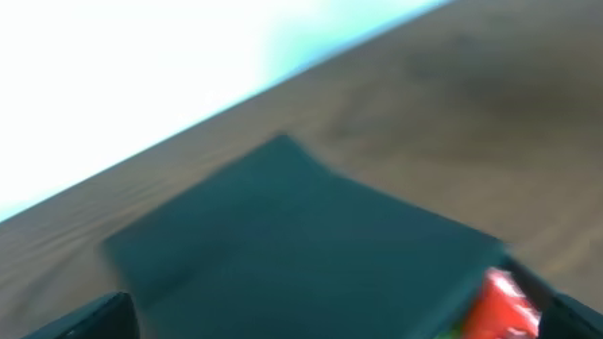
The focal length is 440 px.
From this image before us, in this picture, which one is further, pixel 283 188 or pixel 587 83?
pixel 587 83

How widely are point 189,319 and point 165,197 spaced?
0.133 metres

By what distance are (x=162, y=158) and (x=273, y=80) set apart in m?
0.157

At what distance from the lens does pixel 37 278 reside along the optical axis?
14.49 inches

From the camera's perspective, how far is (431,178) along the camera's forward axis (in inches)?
16.12

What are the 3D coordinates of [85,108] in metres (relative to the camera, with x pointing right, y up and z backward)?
(-0.193, 0.055, -0.406)

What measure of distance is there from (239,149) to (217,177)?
1.57 inches

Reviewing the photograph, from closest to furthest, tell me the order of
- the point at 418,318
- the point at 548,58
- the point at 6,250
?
the point at 418,318 → the point at 6,250 → the point at 548,58

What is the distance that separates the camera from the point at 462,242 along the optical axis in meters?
0.288

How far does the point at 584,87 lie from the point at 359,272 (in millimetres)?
378

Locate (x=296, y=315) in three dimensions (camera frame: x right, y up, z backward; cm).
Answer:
(-0.3, -9.4, -28.6)

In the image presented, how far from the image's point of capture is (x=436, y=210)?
0.386 meters

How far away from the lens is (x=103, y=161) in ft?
1.449

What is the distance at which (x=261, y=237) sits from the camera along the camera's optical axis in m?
0.375

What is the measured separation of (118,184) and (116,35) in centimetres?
13.6

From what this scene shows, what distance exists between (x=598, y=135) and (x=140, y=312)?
463 millimetres

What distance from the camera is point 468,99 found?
1.567 ft

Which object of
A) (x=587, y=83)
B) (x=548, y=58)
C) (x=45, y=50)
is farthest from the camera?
(x=548, y=58)

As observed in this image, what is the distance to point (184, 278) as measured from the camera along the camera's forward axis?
0.358 m

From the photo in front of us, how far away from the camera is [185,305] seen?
0.332 meters

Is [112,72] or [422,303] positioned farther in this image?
[112,72]

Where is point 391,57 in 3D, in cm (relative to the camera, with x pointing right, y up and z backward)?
(11.2, 13.8, -53.3)

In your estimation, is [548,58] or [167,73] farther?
[548,58]
